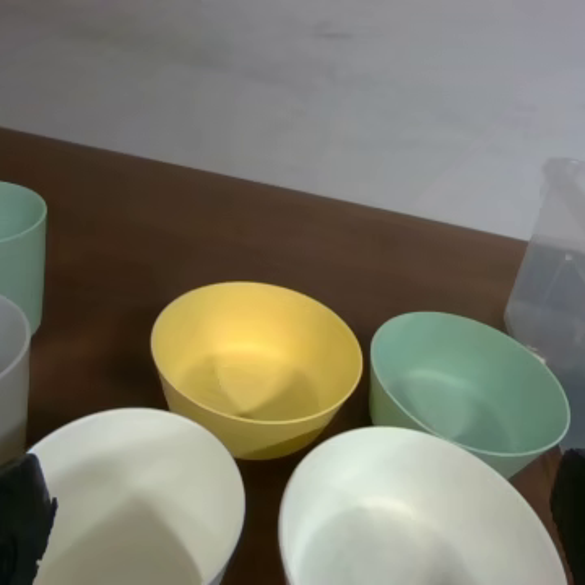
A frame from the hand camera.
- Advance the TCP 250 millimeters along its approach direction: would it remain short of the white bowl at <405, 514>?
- no
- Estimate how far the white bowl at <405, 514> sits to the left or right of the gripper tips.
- right by 51 millimeters
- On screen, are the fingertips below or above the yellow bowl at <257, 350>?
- below
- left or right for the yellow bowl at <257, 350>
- left
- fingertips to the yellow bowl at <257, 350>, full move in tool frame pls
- left by 34 millimeters, down by 120 millimeters, forward by 235 millimeters
